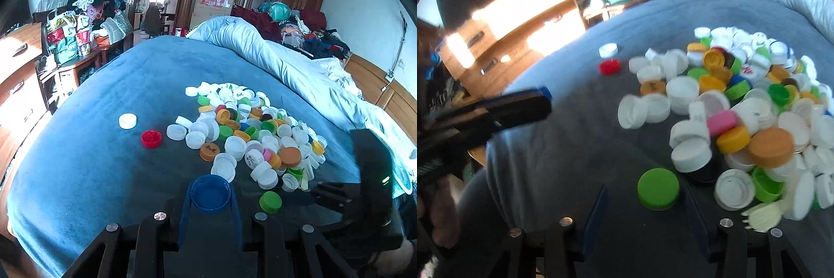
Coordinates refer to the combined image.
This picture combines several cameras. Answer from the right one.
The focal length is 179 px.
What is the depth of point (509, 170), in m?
0.175
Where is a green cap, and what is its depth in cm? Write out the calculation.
Position in the image: (658, 189)
Edge pixels: (637, 194), (679, 184)
Apparent size = √((679 − 637)² + (194 − 184)²) = 43 px
True size ≈ 2.9 cm
Distance = focal length × true size ÷ apparent size = 179 × 2.9 ÷ 43 = 12.1 cm
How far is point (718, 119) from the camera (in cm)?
12.9
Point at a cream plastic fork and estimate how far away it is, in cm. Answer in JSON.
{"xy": [761, 217], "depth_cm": 9.9}
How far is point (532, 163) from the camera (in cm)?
17.8
